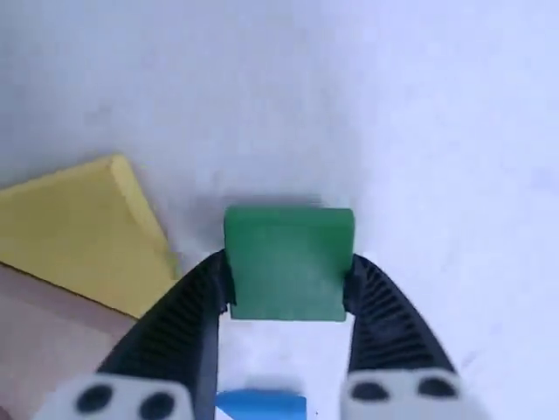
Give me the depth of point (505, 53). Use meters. 0.103
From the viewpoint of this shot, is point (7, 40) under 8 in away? yes
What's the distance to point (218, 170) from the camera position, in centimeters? 11.8
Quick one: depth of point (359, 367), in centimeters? 8.2
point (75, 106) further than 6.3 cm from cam yes
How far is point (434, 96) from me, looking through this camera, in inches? 4.3
